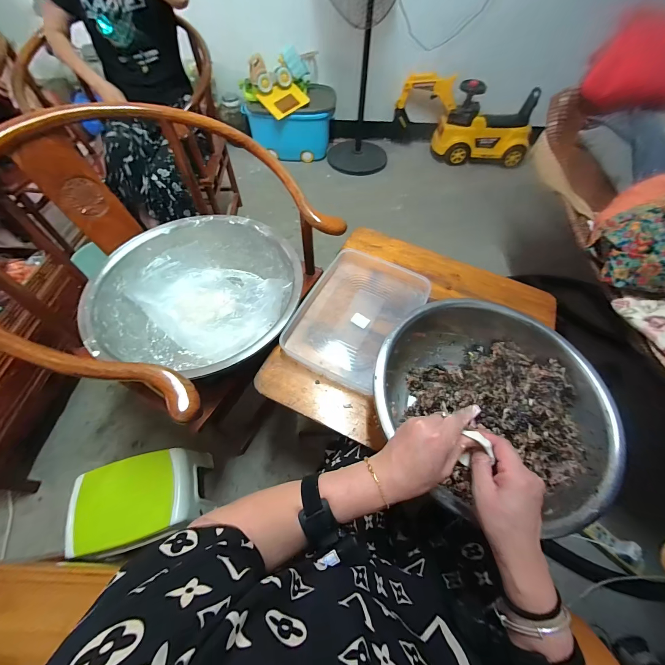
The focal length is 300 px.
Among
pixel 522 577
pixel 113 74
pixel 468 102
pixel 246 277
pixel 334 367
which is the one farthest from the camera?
pixel 468 102

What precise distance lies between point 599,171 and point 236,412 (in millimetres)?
1450

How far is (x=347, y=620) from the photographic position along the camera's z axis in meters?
0.229

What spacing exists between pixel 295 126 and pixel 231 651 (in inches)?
86.65

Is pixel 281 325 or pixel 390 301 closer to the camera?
pixel 281 325

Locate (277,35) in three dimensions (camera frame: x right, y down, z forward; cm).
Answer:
(-32.7, -177.0, 176.5)

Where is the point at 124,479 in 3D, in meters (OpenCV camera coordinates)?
(-0.569, 0.402, 0.809)

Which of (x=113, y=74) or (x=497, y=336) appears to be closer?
(x=497, y=336)

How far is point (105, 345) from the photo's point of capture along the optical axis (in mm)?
635

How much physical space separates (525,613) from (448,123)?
236.8 centimetres

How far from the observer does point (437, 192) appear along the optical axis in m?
1.845

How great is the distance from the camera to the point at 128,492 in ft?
2.603

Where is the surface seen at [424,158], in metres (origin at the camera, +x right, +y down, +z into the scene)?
(0.657, -1.239, 2.114)

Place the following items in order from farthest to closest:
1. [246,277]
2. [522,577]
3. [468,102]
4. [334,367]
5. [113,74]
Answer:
[468,102], [113,74], [246,277], [334,367], [522,577]

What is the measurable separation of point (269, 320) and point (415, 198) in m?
1.481

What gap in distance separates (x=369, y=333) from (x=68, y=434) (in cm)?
113.0

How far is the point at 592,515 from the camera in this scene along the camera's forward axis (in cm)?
39.7

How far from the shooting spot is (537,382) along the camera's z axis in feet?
1.754

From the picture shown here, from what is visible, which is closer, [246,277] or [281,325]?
[281,325]

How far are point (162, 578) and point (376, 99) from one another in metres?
2.502

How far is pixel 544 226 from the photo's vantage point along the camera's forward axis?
5.088 ft

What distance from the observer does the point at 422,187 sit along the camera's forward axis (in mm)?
1891

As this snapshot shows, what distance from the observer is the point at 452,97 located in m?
1.899
